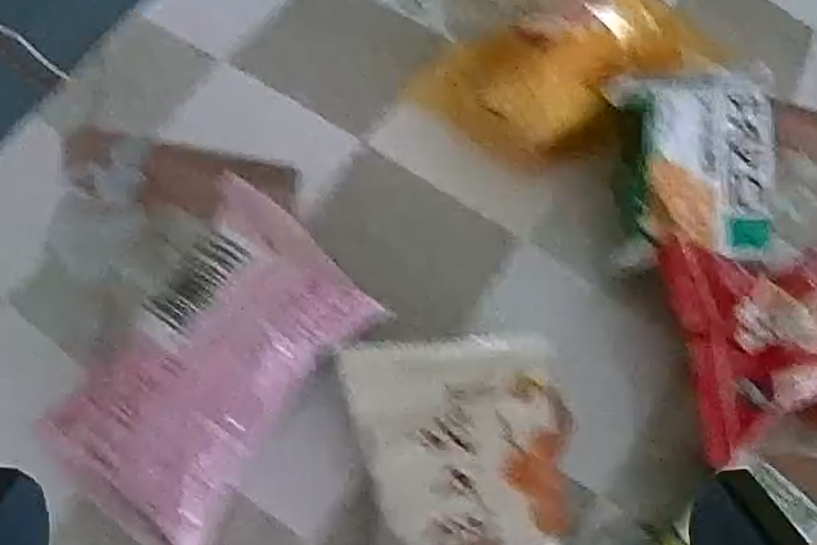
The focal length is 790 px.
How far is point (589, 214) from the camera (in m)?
0.272
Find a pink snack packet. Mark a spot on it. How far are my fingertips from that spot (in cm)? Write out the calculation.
Where the fingertips would meet: at (361, 459), depth ≈ 13.1 cm
Pink snack packet: at (163, 423), depth ≈ 20.5 cm
Forward = object depth - fingertip depth = 20.5 - 13.1 = 7.4 cm
Right of the fingertips ≈ -5.4 cm
Down from the fingertips ≈ 1.1 cm
Straight-line distance = √(forward² + right² + down²) = √(7.4² + (-5.4)² + 1.1²) = 9.2 cm
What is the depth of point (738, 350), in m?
0.217
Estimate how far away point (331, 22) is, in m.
0.307
